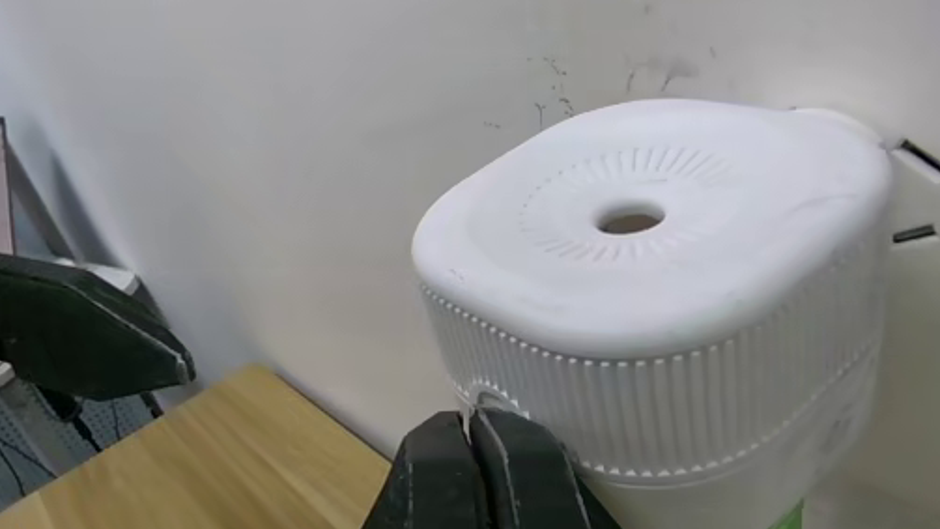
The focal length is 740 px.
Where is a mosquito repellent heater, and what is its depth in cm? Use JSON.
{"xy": [655, 283], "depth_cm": 7.8}
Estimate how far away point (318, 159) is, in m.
0.309
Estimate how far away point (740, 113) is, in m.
0.103
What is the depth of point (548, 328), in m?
0.081
